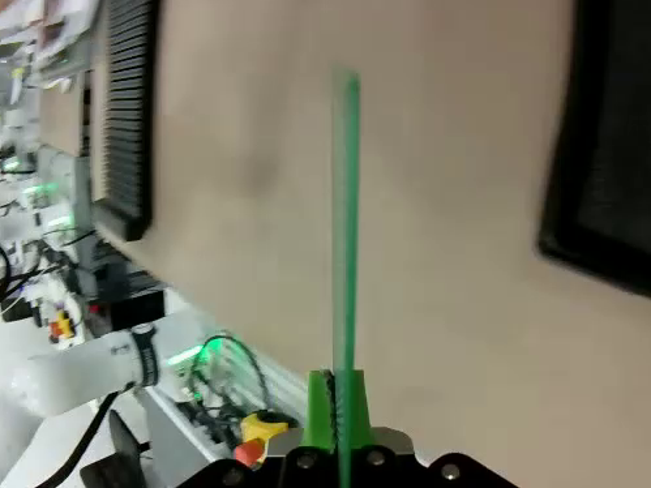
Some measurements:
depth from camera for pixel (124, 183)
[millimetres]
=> 692
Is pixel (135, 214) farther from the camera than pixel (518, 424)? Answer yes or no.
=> Yes.
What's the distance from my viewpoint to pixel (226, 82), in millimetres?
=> 488
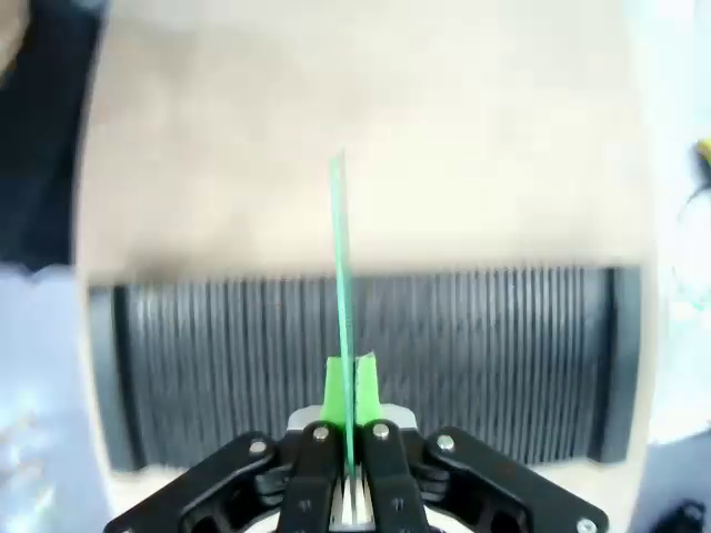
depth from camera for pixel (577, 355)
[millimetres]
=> 304
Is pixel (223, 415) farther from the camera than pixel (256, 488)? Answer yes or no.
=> Yes.
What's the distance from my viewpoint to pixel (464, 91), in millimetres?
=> 329
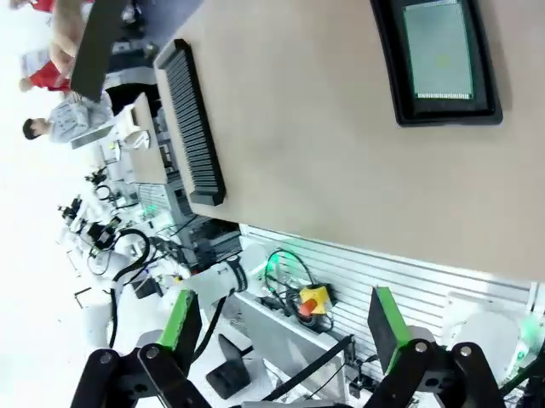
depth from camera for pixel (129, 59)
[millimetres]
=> 2834
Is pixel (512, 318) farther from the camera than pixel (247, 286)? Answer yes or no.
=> No.
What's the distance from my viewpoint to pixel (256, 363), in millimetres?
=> 3073
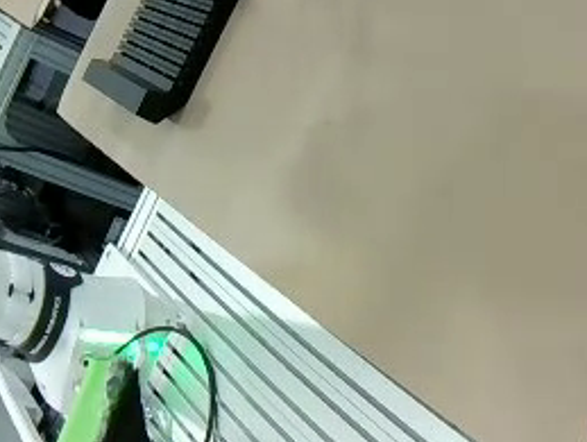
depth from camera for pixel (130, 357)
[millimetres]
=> 1010
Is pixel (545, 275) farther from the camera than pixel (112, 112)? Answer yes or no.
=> No.
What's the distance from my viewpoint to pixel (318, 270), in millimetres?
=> 636
